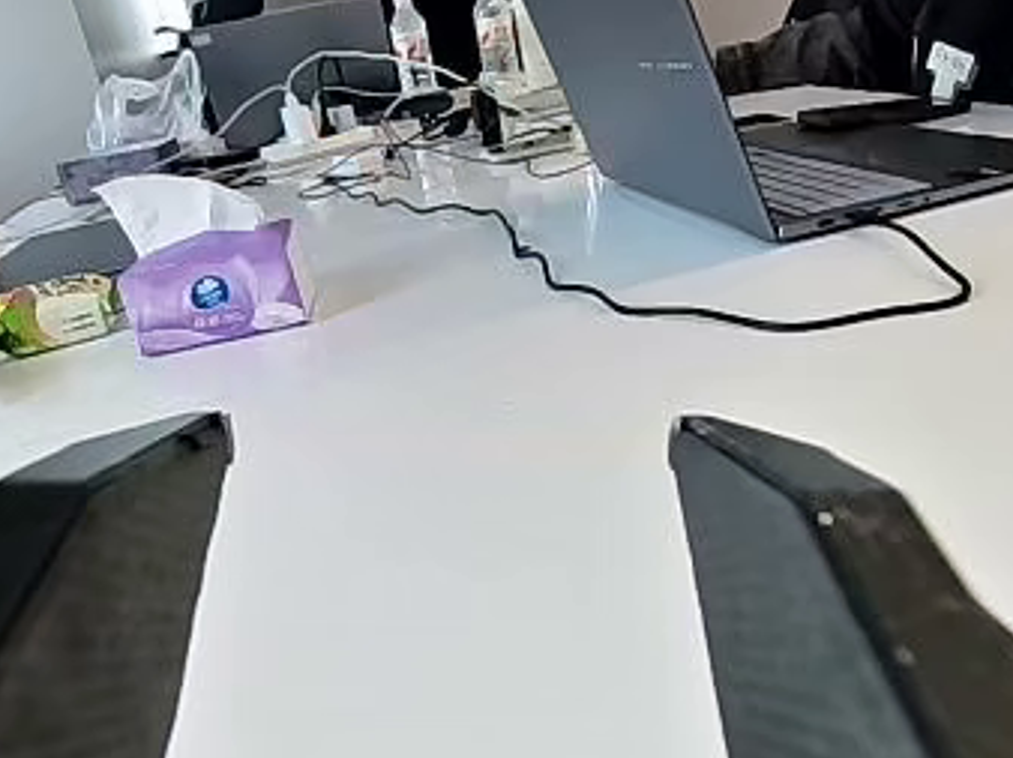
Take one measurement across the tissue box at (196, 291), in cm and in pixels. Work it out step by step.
Actual span ≈ 12.7 cm
Edge pixels: (126, 308), (301, 267)
Span in pixels = √((301 - 126)² + (308 - 267)²) = 180 px
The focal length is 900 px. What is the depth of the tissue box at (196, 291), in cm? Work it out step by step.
Depth = focal length × actual span / span in pixels = 900 × 12.7 / 180 = 63.5 cm
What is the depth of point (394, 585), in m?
0.34
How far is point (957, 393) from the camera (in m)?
0.39
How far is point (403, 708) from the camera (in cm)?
27.8
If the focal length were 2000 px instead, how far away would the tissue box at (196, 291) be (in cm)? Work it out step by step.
Depth = focal length × actual span / span in pixels = 2000 × 12.7 / 180 = 141.1 cm
